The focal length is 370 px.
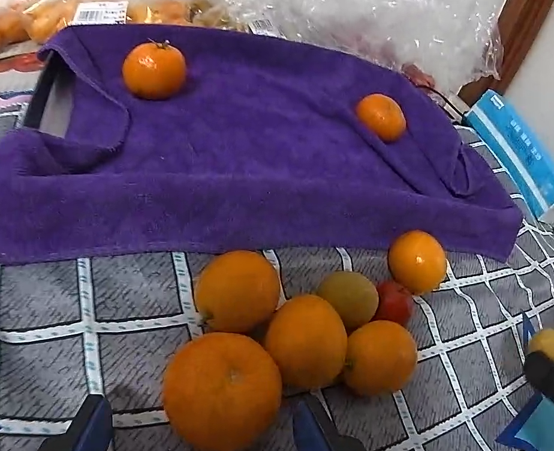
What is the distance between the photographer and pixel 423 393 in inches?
6.15

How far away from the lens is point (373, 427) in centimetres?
13.5

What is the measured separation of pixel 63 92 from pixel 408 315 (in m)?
0.241

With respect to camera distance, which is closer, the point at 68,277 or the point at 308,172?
the point at 68,277

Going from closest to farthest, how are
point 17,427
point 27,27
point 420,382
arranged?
1. point 17,427
2. point 420,382
3. point 27,27

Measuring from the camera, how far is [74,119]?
0.637 ft

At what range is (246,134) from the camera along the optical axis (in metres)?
0.235

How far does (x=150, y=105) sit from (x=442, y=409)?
0.798 feet

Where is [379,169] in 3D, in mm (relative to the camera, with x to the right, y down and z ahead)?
(76, -43, 264)

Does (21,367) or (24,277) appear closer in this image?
(21,367)

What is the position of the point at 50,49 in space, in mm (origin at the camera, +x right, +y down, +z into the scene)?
(-148, -136, 207)

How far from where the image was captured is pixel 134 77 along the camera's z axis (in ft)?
0.709

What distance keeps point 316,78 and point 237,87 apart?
84 millimetres

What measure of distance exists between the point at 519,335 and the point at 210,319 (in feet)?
0.708

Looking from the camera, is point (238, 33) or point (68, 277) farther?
point (238, 33)

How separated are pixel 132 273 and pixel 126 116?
0.366 feet

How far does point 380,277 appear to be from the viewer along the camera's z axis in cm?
19.5

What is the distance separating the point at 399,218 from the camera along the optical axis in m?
0.195

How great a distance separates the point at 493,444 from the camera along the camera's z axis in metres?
0.144

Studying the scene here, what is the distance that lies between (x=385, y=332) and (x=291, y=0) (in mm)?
321

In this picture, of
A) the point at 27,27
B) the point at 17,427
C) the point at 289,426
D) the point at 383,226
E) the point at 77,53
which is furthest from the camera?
the point at 27,27

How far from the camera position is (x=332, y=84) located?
1.053 feet

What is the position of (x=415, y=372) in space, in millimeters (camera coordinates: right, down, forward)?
(71, 68, 164)
